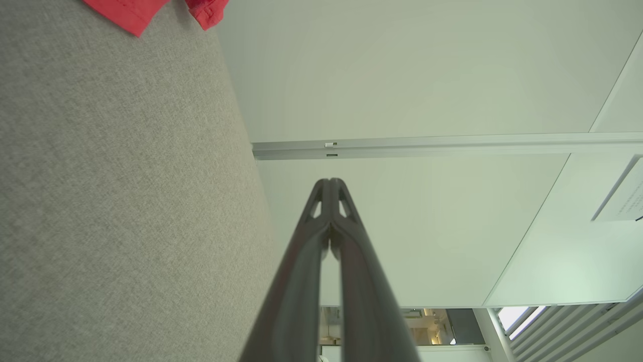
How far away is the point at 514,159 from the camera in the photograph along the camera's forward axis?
2.522 feet

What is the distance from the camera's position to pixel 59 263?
12.4 centimetres

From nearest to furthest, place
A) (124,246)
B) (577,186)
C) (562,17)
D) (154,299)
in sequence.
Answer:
1. (124,246)
2. (154,299)
3. (562,17)
4. (577,186)

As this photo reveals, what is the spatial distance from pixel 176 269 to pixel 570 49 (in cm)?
89.5

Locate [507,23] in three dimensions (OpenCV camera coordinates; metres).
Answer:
(0.419, -0.335, 0.539)

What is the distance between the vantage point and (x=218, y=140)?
298 millimetres

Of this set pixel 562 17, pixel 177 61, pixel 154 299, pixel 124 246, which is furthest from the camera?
pixel 562 17

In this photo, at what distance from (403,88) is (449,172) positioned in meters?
0.343

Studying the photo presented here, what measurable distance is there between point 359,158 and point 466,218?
0.506 metres

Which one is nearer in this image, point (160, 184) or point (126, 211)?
point (126, 211)

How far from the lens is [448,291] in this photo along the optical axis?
1.235 m

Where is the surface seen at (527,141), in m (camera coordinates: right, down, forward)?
(0.622, -0.090, 0.727)

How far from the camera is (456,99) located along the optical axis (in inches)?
25.66

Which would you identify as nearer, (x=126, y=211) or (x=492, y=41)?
(x=126, y=211)

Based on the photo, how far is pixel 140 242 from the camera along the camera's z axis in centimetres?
17.7

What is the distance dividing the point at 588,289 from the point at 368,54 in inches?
69.70

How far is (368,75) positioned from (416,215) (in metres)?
0.560

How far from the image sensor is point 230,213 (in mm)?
322

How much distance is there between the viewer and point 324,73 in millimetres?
623

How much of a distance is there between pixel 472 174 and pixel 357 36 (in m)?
0.578

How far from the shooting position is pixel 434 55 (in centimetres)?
58.7

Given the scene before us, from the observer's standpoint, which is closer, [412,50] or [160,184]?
[160,184]

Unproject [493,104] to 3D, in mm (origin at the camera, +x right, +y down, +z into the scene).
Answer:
(462, -180, 655)
